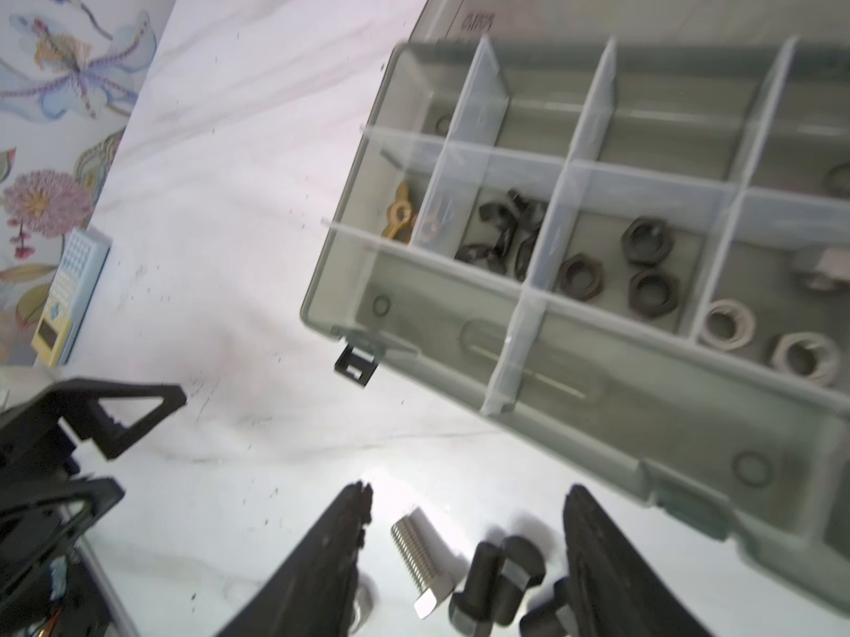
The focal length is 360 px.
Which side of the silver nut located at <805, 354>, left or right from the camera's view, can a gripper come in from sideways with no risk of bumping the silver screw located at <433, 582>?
right
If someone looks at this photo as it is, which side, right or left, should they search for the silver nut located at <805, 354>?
right
